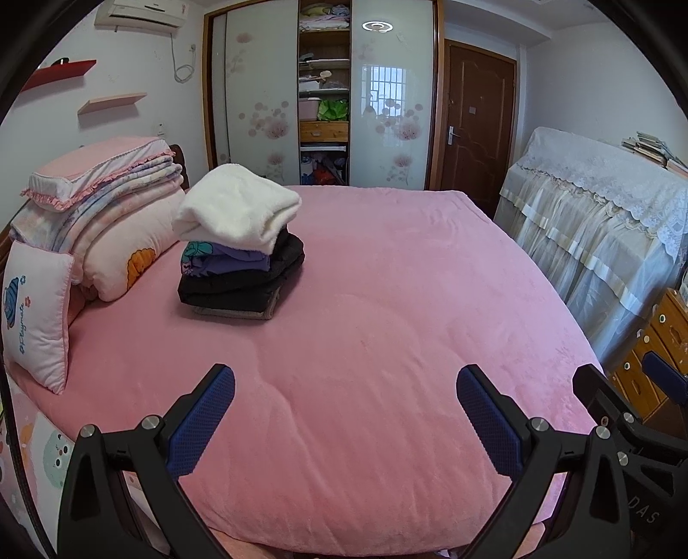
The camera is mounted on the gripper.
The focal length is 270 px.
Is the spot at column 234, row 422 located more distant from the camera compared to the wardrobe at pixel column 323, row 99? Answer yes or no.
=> no
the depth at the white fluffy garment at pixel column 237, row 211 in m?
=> about 0.56m
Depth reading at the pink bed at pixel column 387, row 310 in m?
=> about 0.66m
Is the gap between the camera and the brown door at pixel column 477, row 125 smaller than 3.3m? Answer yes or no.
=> yes
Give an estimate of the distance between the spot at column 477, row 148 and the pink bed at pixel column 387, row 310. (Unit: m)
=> about 2.78m
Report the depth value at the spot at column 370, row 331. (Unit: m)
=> about 0.60m
